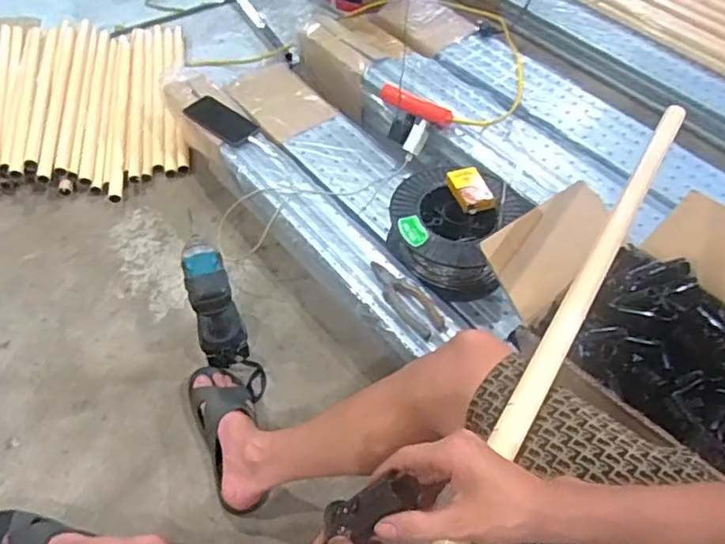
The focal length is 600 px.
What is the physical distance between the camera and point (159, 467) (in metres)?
0.95

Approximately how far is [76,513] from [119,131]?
836mm

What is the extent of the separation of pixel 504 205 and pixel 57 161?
3.021ft

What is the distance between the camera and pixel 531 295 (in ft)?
2.91

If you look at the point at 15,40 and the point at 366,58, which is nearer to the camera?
the point at 366,58

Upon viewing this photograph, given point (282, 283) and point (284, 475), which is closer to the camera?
point (284, 475)

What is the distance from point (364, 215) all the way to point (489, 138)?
0.985 ft

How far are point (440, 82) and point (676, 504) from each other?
1.18 meters

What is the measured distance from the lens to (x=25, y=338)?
108.4 cm

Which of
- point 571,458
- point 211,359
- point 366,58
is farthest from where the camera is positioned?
point 366,58

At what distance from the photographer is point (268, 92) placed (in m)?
1.34

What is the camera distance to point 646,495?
1.403 ft

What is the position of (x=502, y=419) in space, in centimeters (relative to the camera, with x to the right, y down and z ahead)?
(12.7, 13.4, 54.1)

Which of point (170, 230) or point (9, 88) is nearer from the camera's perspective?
point (170, 230)

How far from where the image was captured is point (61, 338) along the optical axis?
1089 millimetres

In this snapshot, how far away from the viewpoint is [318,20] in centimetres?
139.5

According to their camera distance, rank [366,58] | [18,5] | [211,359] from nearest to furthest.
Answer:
[211,359], [366,58], [18,5]

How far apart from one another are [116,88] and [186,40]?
268 millimetres

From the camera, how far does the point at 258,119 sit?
1.29m

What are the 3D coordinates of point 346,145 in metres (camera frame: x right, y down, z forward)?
(-0.034, -0.275, 1.294)

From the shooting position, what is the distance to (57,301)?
3.732 ft

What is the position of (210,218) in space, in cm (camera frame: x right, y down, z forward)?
(-32.2, -11.3, 126.6)

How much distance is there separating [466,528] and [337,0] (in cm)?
155.6
